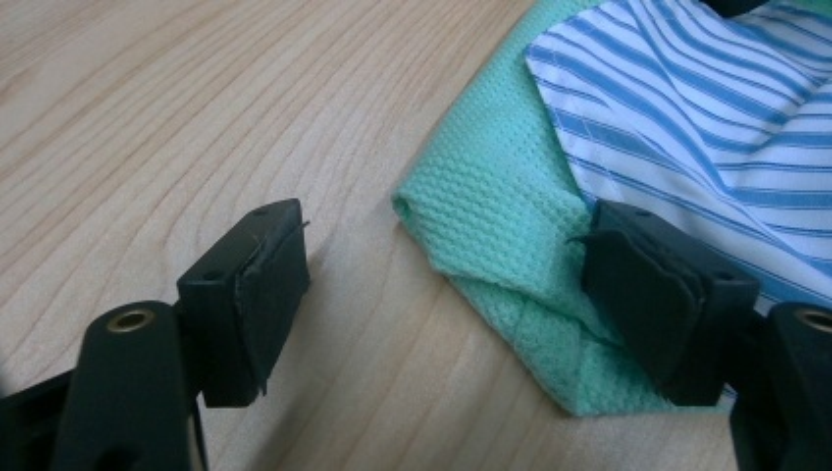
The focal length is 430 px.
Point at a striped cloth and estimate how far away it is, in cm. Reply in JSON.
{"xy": [707, 118], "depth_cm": 11.8}
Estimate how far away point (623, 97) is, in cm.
10.8
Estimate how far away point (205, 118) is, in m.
0.121
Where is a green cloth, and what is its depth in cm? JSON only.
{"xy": [491, 256], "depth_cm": 8.9}
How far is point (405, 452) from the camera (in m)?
0.091
